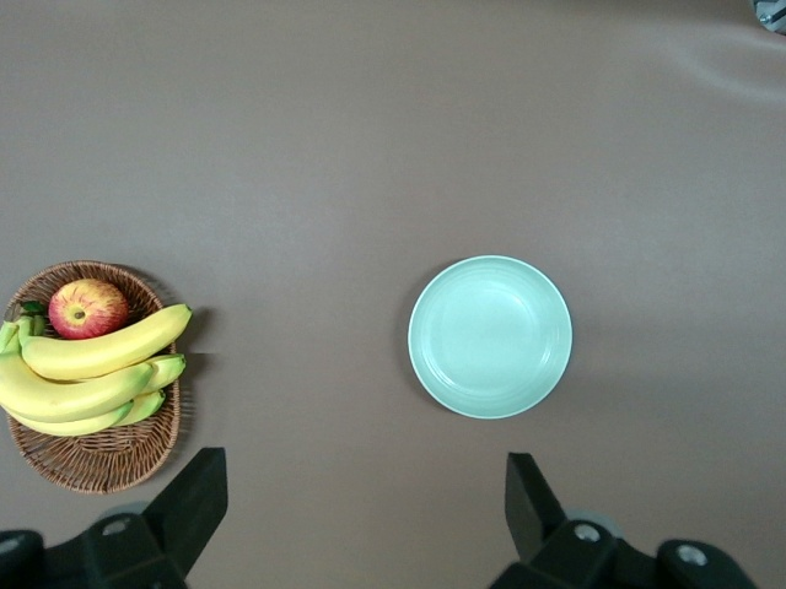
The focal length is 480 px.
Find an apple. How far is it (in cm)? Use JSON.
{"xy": [87, 307], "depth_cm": 51.9}
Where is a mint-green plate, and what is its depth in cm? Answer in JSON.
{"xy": [490, 405], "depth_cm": 58.9}
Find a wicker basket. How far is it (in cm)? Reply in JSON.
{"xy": [111, 461], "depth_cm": 58.7}
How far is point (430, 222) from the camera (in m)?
0.591
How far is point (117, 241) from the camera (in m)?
0.583
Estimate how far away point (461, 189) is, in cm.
58.9
